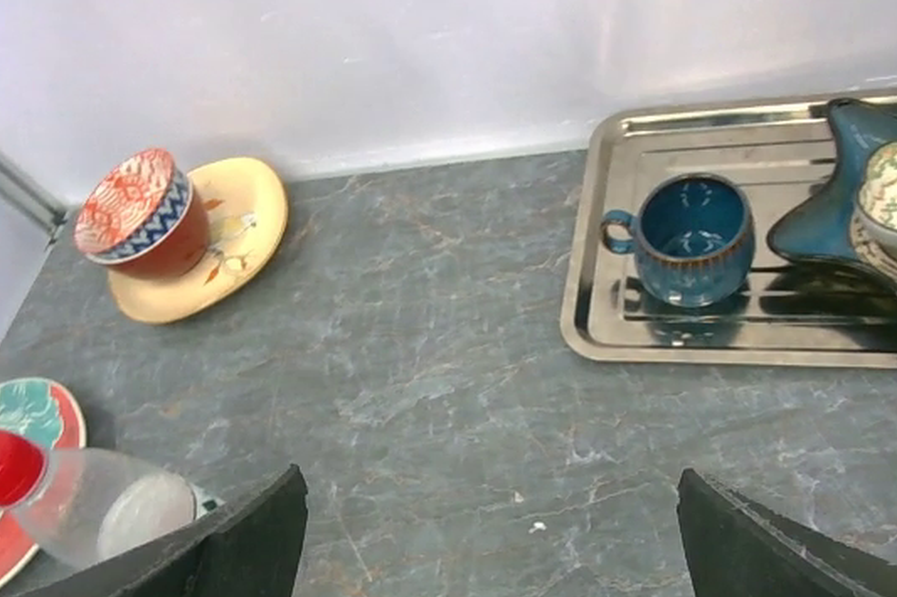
The approach depth from the fingertips to the steel tray near (591, 243) is about 35.8 cm.
The forward distance from the fingertips along the tool axis to the blue cup near (692, 239) is 32.9 cm.
The side offset from the fingertips to the steel tray near (591, 243) works out to 7.8 cm to the right.
